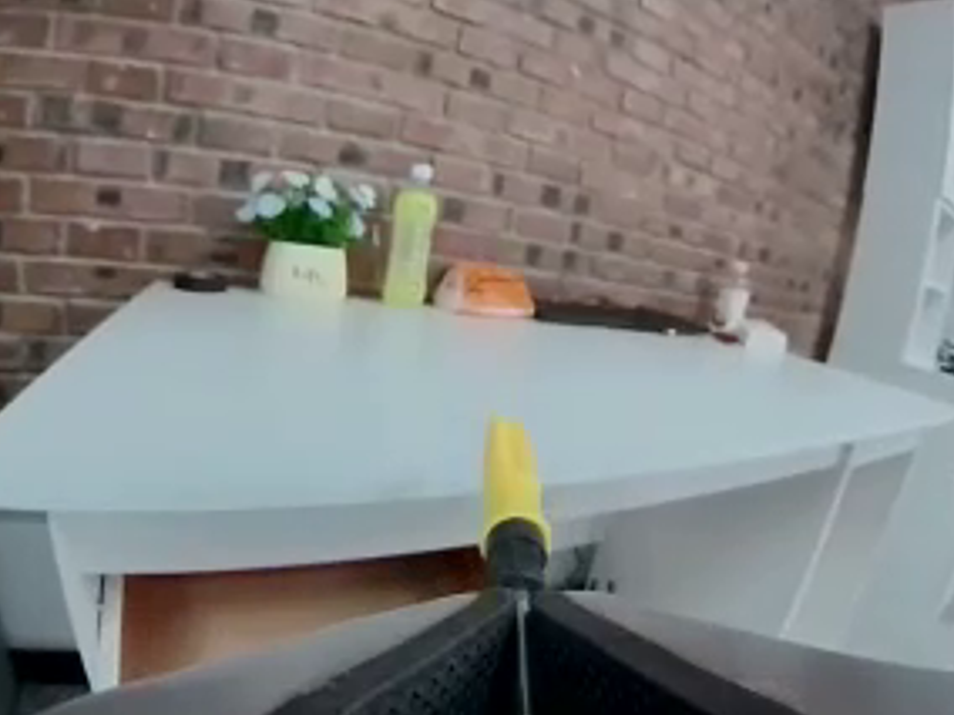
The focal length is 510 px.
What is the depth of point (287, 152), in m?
0.710
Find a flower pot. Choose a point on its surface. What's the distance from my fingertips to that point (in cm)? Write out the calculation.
Where the fingertips would meet: pixel (543, 579), depth ≈ 11.0 cm
Flower pot: pixel (307, 273), depth ≈ 67.5 cm
Ahead = object depth − fingertip depth = 67.5 − 11.0 = 56.5 cm
Right of the fingertips ≈ -28.7 cm
Down from the fingertips ≈ -15.4 cm
Straight-line distance = √(ahead² + right² + down²) = √(56.5² + (-28.7)² + (-15.4)²) = 65.2 cm
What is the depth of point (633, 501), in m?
0.429
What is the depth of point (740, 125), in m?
1.140
